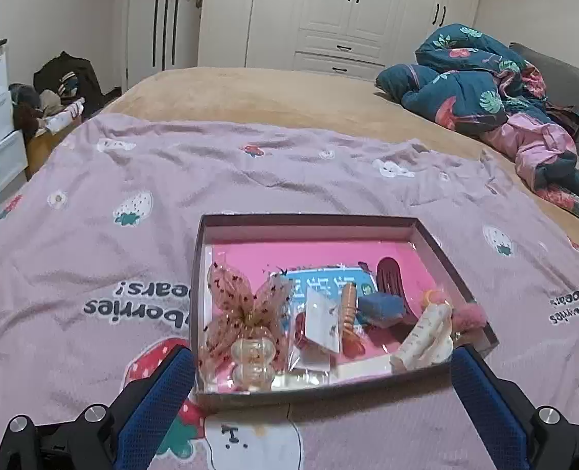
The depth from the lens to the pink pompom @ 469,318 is 11.1 inches.
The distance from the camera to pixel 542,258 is 17.1 inches.
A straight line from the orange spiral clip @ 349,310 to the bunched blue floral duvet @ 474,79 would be 47.8 inches long.
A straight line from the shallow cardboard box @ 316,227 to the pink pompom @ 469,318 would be 8.8 inches long.
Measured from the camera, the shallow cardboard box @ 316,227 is 16.4 inches away.
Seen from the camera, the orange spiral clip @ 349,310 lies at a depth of 12.2 inches.
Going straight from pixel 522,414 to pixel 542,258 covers 21.6 inches.
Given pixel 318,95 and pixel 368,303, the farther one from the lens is pixel 318,95.
